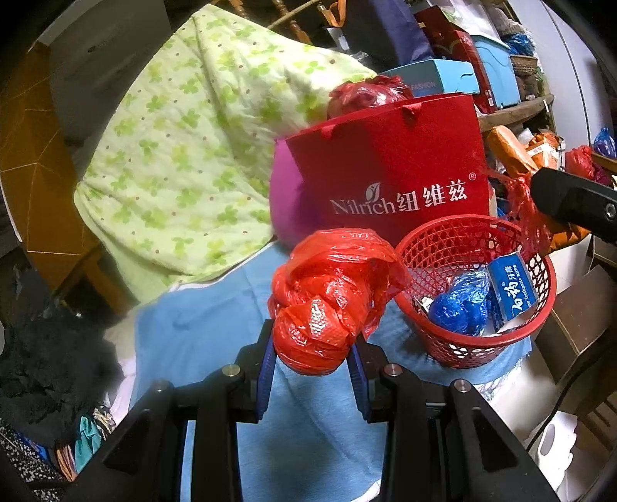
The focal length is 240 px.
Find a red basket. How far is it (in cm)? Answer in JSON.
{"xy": [443, 239], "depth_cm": 34.8}
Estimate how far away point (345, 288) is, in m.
0.10
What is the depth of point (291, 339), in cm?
9.2
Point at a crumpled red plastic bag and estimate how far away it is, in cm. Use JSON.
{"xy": [327, 297], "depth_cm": 9.2}
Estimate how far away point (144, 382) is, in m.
0.53
